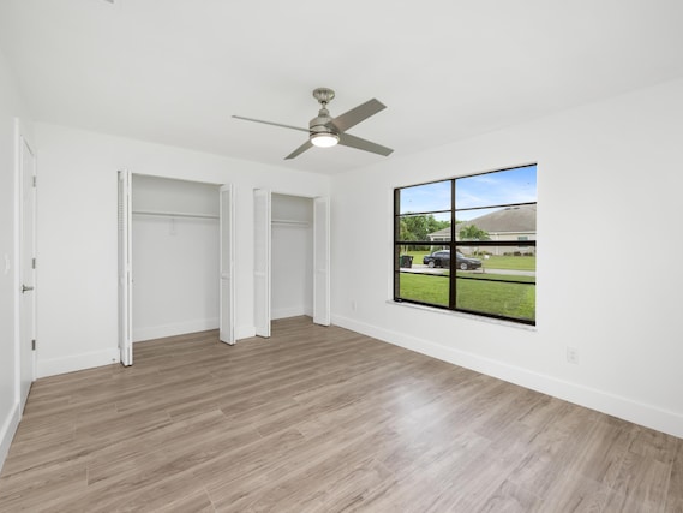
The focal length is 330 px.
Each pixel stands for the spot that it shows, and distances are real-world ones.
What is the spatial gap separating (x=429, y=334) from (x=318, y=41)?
3.35 m

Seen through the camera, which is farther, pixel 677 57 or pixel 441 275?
pixel 441 275

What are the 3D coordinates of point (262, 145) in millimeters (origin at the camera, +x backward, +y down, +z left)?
(-4148, -1359, 963)

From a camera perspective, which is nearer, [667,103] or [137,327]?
[667,103]

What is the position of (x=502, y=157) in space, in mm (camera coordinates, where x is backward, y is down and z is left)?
(-3364, -1017, -1669)

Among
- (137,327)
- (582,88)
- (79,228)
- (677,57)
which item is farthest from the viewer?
(137,327)

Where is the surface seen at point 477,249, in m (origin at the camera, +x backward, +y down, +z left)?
(-3.83, -0.08, -1.60)

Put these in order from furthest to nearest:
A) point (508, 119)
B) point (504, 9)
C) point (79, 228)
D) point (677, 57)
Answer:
point (79, 228) → point (508, 119) → point (677, 57) → point (504, 9)

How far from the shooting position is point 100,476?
201 centimetres

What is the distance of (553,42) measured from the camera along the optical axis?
1960 mm

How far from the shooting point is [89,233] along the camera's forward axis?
149 inches

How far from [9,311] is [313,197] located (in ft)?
13.1

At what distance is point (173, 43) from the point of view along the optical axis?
210 centimetres

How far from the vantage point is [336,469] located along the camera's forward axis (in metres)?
2.03

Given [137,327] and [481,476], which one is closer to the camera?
[481,476]

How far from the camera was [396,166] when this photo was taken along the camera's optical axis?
15.0ft

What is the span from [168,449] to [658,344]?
11.8ft

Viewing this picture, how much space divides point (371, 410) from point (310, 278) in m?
3.92

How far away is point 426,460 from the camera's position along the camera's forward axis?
6.85 feet

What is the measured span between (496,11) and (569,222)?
1950 millimetres

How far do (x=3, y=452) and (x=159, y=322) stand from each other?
2.90 meters

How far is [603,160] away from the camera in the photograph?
2.67 m

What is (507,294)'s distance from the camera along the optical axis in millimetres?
7608
